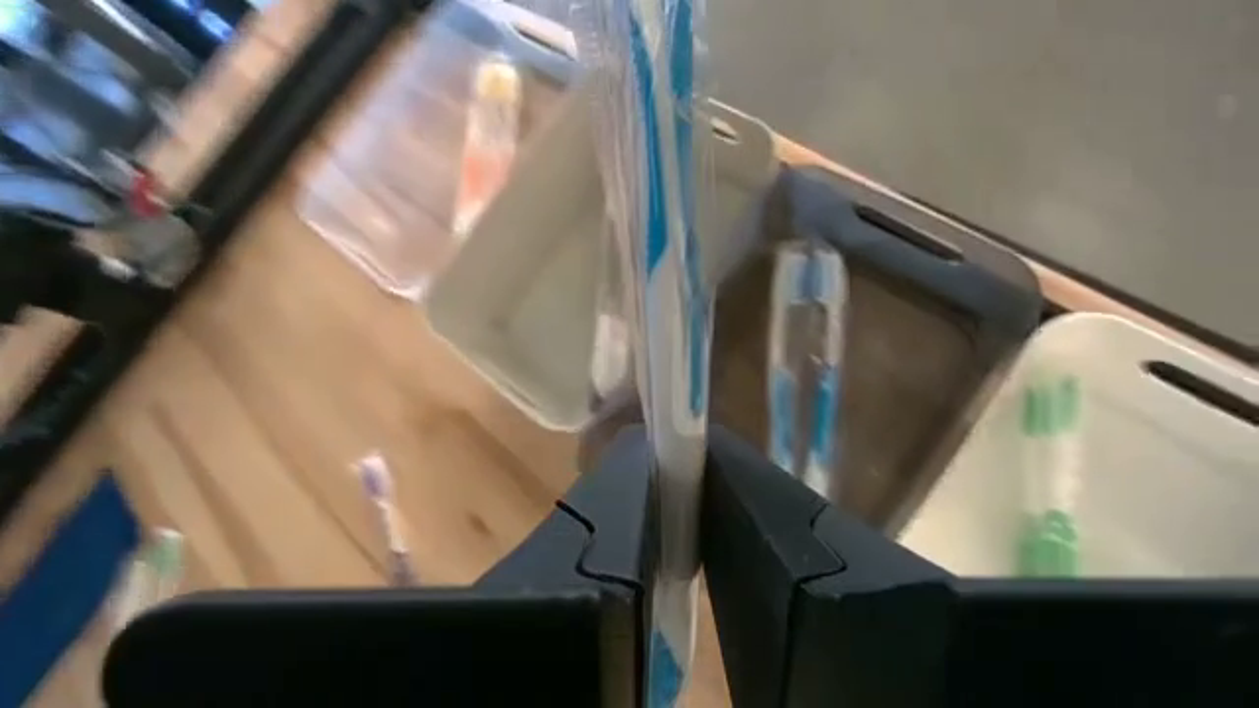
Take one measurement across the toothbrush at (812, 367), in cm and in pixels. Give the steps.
Actual size ≈ 4.0 cm
Edge pixels: (767, 366), (838, 369)
Apparent size = √((838 − 767)² + (369 − 366)²) = 71 px
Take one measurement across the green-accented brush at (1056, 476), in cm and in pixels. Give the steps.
Actual size ≈ 2.3 cm
Edge pixels: (1025, 476), (1078, 477)
Apparent size = √((1078 − 1025)² + (477 − 476)²) = 53 px
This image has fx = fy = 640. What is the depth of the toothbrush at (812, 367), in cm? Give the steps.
Depth = focal length × actual size / apparent size = 640 × 4.0 / 71 = 36.1 cm
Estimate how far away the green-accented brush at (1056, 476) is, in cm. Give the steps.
Depth = focal length × actual size / apparent size = 640 × 2.3 / 53 = 27.8 cm
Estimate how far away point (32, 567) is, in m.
0.532
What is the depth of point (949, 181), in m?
0.370
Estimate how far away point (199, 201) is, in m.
0.570
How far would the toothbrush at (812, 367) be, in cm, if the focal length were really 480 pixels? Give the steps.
Depth = focal length × actual size / apparent size = 480 × 4.0 / 71 = 27.0 cm
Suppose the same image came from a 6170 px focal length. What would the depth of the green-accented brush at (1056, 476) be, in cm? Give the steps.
Depth = focal length × actual size / apparent size = 6170 × 2.3 / 53 = 267.8 cm
